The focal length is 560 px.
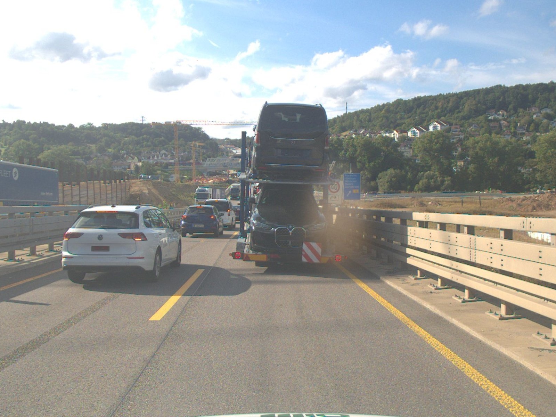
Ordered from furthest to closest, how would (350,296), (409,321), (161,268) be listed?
(161,268) > (350,296) > (409,321)

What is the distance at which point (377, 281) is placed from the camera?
1170 cm

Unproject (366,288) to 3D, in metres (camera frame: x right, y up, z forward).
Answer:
(1.65, -1.43, 10.49)

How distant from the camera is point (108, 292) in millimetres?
9737

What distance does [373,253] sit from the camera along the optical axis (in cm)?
1679

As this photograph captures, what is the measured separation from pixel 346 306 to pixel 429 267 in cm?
249

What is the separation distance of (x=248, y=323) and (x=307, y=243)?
526 centimetres

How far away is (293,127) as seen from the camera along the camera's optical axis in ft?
42.6

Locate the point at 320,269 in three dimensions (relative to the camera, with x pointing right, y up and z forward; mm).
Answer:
(979, -1335, 13014)

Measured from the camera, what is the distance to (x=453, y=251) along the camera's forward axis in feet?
30.0

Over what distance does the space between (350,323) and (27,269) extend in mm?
8701

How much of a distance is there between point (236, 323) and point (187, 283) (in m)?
3.90

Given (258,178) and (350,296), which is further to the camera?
(258,178)

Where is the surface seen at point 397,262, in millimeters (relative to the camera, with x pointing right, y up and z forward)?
(3002, -1294, 14090)

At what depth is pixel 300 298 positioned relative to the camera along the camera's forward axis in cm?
932

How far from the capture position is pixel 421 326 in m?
7.32

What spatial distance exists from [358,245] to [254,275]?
7.86 metres

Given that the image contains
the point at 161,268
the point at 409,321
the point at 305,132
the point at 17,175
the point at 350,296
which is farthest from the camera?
the point at 17,175

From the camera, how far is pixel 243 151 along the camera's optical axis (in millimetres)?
15902

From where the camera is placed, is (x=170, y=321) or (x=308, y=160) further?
(x=308, y=160)

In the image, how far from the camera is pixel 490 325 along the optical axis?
702 cm

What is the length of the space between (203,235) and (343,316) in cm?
1996

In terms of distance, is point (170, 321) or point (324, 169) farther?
point (324, 169)
